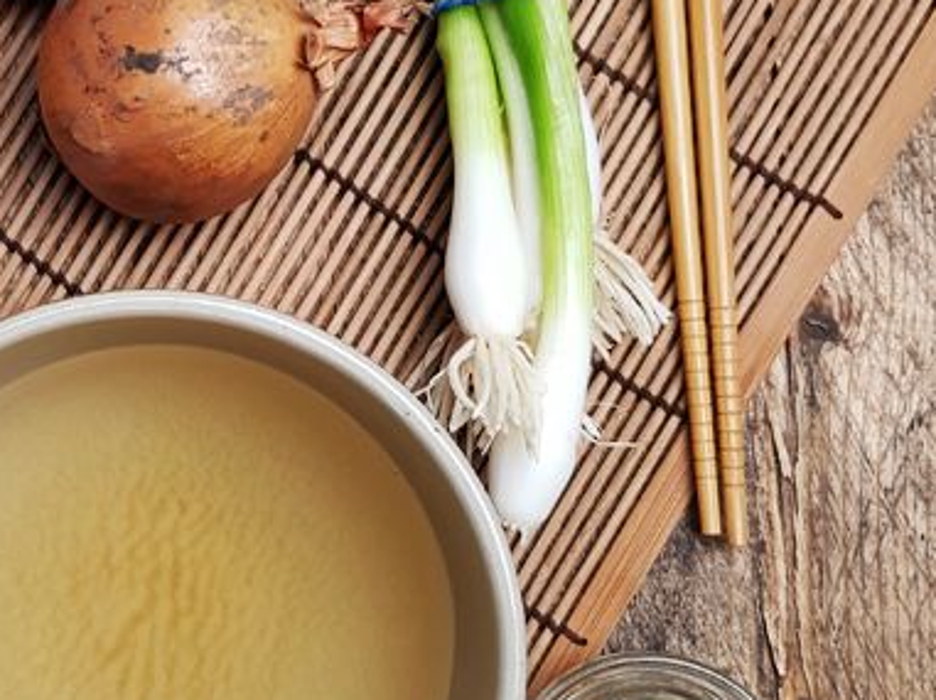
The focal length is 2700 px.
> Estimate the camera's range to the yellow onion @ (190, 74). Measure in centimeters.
approx. 52.4 cm
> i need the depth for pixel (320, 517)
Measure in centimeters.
approx. 53.8 cm
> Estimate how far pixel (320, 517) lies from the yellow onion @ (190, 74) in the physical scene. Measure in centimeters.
approx. 9.2 cm
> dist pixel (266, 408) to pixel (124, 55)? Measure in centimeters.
approx. 7.6 cm
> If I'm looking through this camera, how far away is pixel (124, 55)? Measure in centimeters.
approx. 52.5 cm
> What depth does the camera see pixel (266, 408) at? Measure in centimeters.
approx. 53.8 cm
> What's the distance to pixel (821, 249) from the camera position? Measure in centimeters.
approx. 56.8 cm
